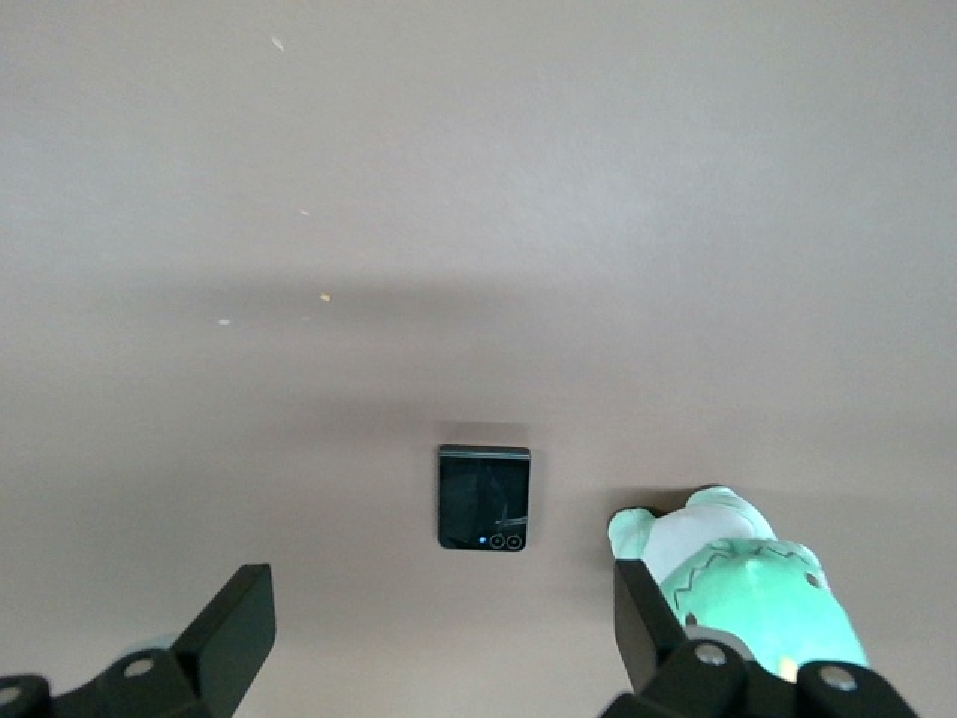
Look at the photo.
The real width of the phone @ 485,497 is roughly 70 mm.
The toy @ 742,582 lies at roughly 295 mm from the camera.
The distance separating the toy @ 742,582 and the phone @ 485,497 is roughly 201 mm.
